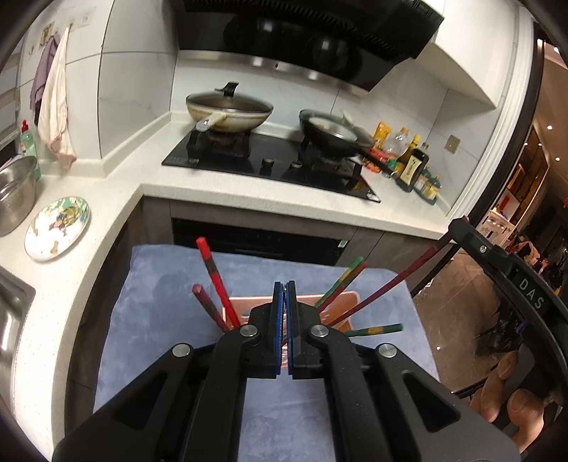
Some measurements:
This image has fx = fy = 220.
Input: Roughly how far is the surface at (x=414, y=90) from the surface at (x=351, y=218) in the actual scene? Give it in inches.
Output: 36.2
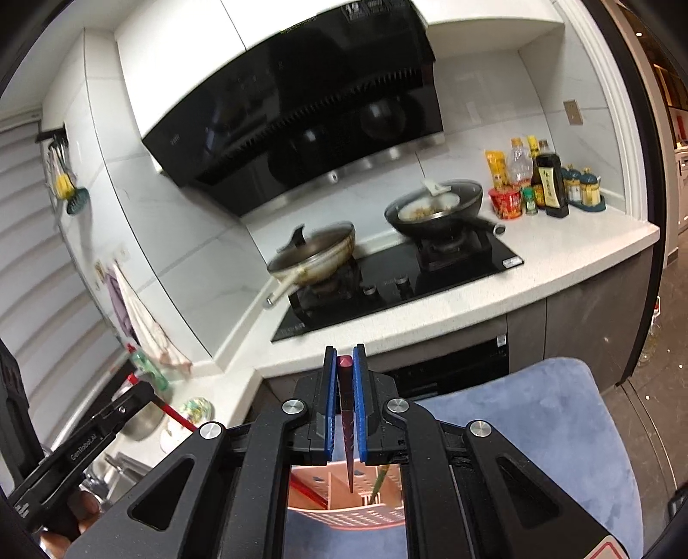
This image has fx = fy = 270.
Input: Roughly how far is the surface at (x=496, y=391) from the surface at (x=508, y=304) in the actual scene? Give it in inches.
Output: 8.5
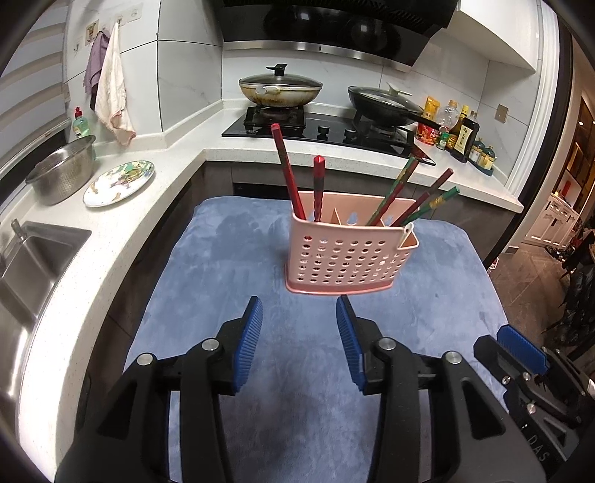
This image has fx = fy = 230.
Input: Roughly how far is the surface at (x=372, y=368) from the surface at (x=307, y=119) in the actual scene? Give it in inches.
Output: 39.2
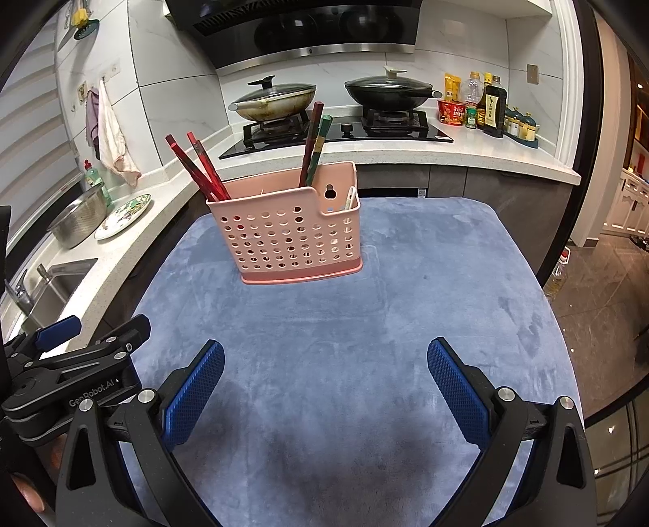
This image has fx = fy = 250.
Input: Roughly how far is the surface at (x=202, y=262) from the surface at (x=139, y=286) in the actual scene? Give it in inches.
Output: 7.5
